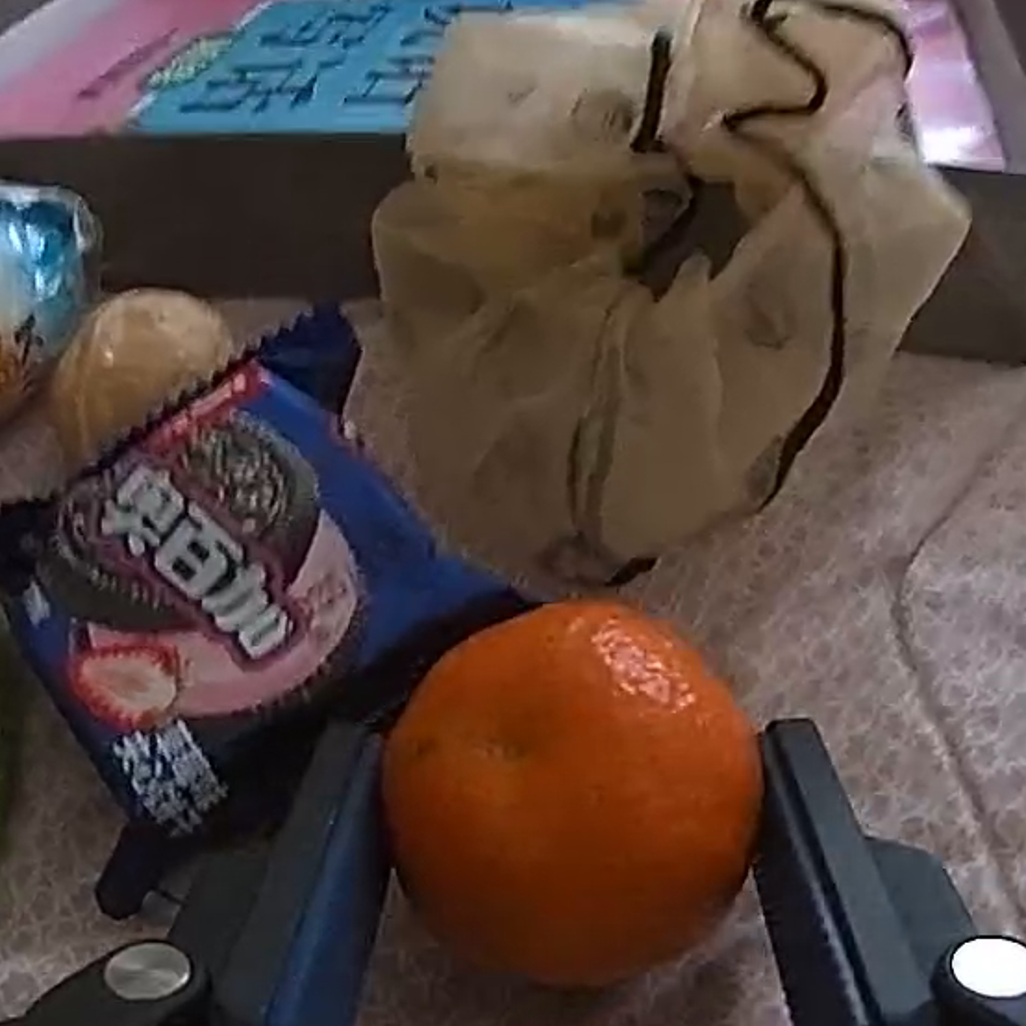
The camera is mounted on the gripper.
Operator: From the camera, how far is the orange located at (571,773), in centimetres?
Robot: 9.9 centimetres.
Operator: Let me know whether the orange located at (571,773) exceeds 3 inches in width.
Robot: Nope.
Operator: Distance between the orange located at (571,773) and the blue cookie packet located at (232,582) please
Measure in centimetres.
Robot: 5.8 centimetres.
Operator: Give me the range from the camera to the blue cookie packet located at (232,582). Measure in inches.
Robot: 5.4 inches.
